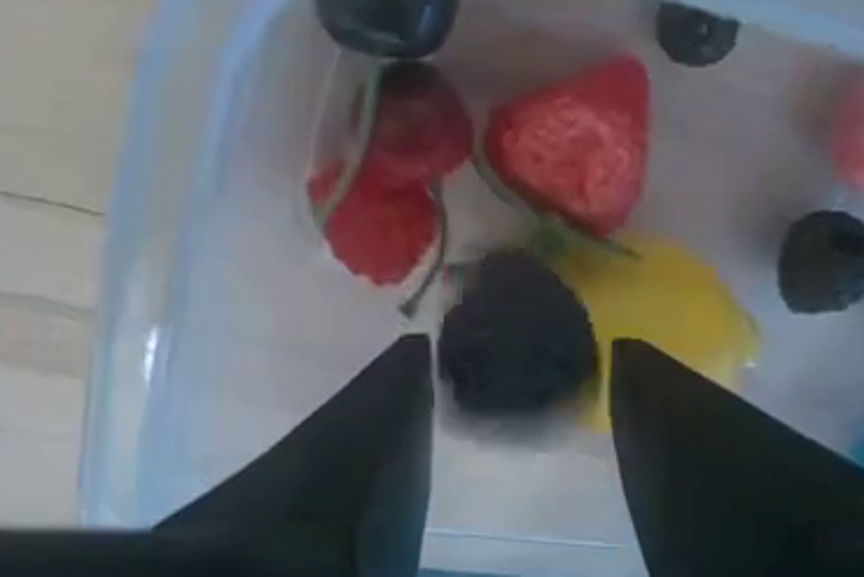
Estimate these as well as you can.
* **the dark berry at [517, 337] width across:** 2 centimeters.
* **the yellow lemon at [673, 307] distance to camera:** 16 centimeters.
